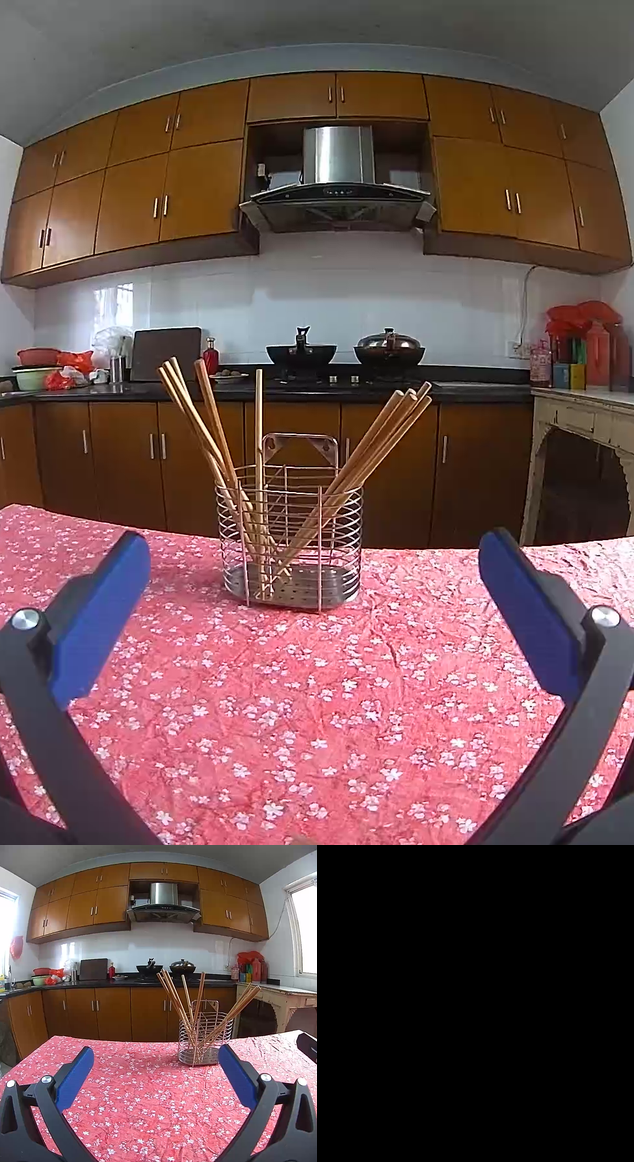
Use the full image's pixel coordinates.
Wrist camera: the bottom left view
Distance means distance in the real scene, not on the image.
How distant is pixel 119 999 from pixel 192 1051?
1203mm

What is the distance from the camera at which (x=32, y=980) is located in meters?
1.671

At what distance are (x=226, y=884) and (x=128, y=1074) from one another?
2.393 m

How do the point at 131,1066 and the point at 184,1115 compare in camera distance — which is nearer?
the point at 184,1115

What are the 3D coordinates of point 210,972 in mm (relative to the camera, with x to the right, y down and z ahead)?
(754, -448, 2072)

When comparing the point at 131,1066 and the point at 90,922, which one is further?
the point at 90,922

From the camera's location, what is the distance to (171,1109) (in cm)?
23.6

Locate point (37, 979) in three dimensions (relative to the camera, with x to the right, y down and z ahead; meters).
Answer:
(-1.724, -0.348, 1.624)

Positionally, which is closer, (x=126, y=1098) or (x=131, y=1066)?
(x=126, y=1098)

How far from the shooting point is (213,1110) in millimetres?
222

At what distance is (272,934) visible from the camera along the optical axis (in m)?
1.552

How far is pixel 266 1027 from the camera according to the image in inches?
45.67

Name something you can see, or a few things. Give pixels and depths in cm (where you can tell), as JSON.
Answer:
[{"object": "pale side table", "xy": [286, 998]}, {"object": "wire utensil holder", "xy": [205, 1040]}, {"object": "range hood", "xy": [164, 905], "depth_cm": 144.2}, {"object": "red floral tablecloth", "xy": [147, 1093], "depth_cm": 27.8}]

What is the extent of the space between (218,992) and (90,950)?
1.802 meters

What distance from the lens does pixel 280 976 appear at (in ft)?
4.991

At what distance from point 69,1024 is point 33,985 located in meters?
1.012

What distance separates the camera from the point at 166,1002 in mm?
1544

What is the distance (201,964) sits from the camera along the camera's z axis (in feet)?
6.705
